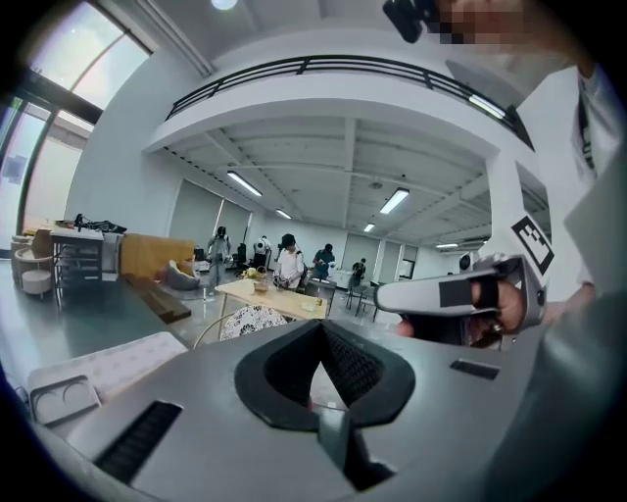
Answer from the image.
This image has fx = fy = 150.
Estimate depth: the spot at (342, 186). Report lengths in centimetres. 299.9 centimetres or so.
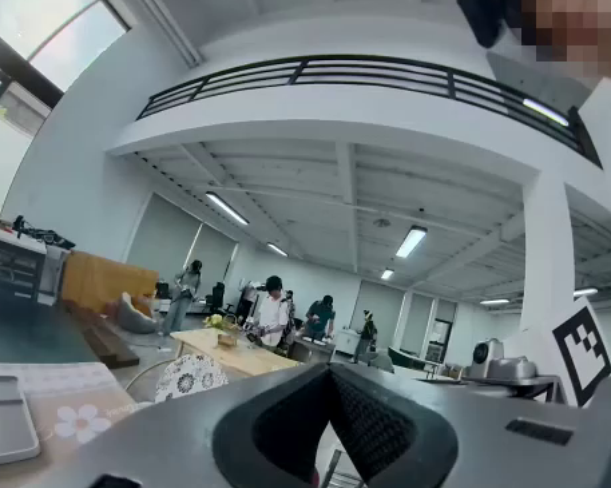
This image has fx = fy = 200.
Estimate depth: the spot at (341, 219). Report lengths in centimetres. 340.9 centimetres or so.
